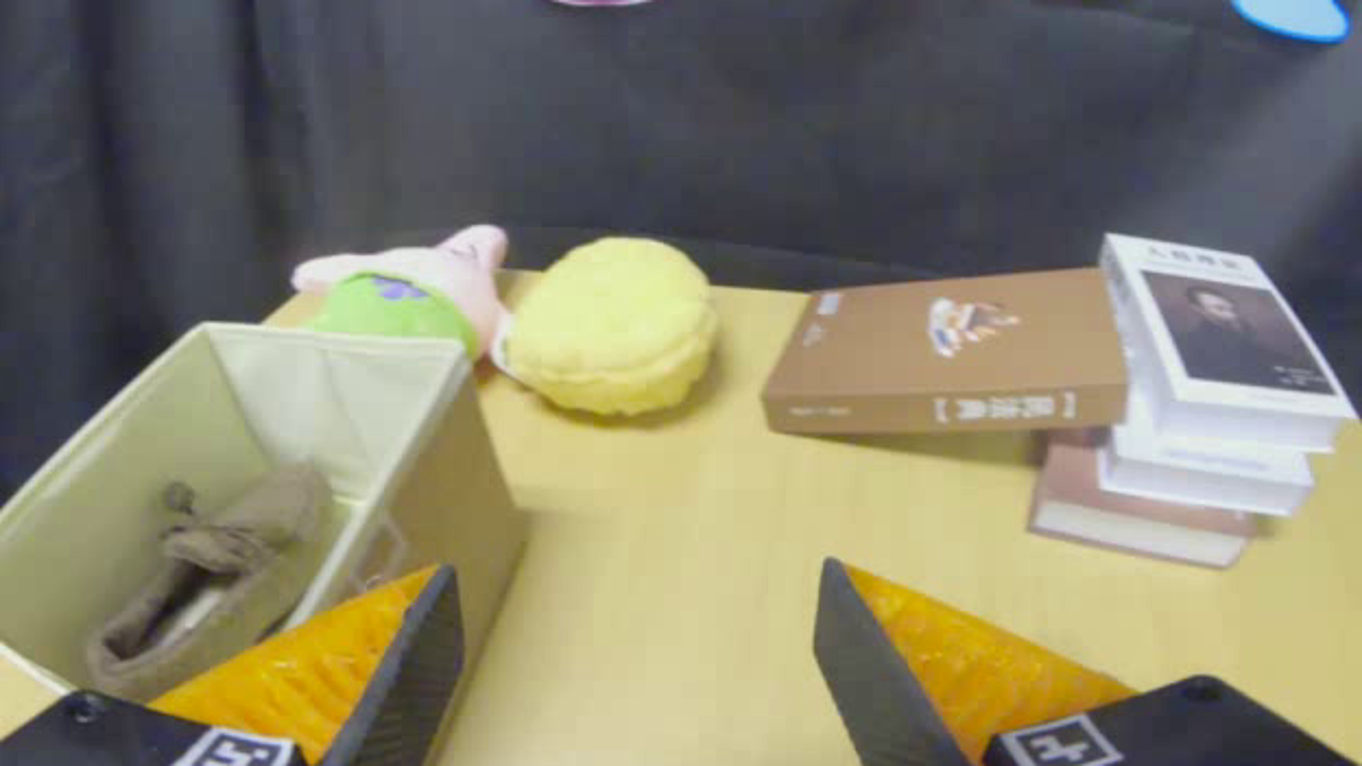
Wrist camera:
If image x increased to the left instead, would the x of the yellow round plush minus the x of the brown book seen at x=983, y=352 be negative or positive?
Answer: Positive
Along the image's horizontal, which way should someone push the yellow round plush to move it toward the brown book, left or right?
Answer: Right
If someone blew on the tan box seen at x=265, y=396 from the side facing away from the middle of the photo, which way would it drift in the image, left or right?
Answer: Right
